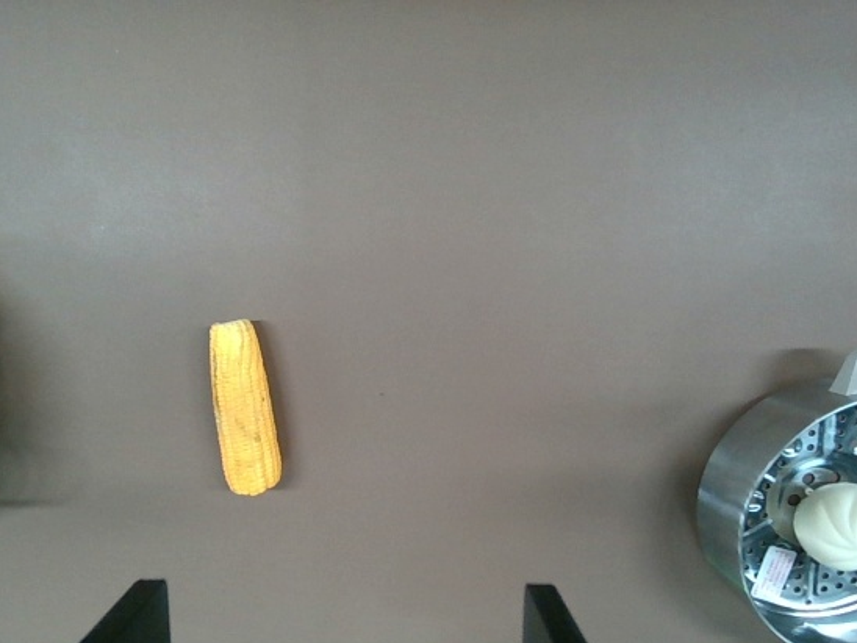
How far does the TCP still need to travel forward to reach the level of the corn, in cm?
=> 36.1cm
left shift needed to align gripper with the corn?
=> yes
